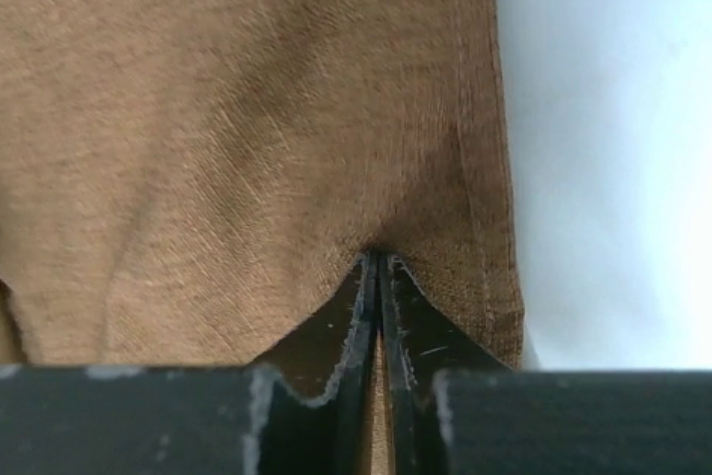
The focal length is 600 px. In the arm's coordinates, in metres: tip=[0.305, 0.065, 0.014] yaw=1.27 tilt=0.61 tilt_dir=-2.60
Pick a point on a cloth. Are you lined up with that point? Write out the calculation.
Cloth: pixel (198, 73)
Where the gripper would land, going straight down: (375, 255)
Gap right in the picture ≈ -0.045 m
Gap up in the picture ≈ 0.041 m
Picture right, in the arm's axes = (cos(yaw), sin(yaw)) = (cos(1.27), sin(1.27)) = (0.296, 0.955)
Picture up, in the arm's axes = (-sin(yaw), cos(yaw)) = (-0.955, 0.296)
Move = gap right × picture right + gap up × picture up = -0.045 × (0.296, 0.955) + 0.041 × (-0.955, 0.296) = (-0.052, -0.031) m
New position = tip + move = (0.305, 0.065) + (-0.052, -0.031) = (0.253, 0.034) m
Distance to move = √((-0.052)² + (-0.031)²) = 0.061 m
Lined up (within 0.02 m)? 0.061 ≥ 0.02, so no
